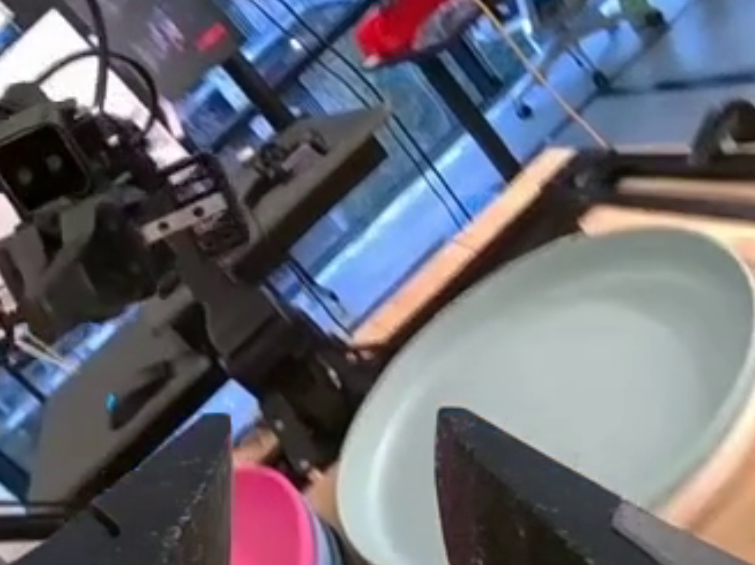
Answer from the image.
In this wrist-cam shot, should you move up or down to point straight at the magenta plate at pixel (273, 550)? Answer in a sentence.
As shown by the wrist cam, the gripper reaches the magenta plate at pixel (273, 550) in aim by moving down.

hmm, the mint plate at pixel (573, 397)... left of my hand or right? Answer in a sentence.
Compared with the jaws, the mint plate at pixel (573, 397) is off to the right.

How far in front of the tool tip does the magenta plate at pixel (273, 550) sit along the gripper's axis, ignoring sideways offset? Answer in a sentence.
For the fingertips to be even with the magenta plate at pixel (273, 550), the arm must advance 0.171 metres.

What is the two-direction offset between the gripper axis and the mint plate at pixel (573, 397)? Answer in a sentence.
The in-plane displacement from the gripper axis to the mint plate at pixel (573, 397) amounts to 0.114 metres right and 0.084 metres down.

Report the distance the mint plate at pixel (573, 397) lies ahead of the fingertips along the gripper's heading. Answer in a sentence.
For the fingertips to be even with the mint plate at pixel (573, 397), the arm must advance 0.178 metres.

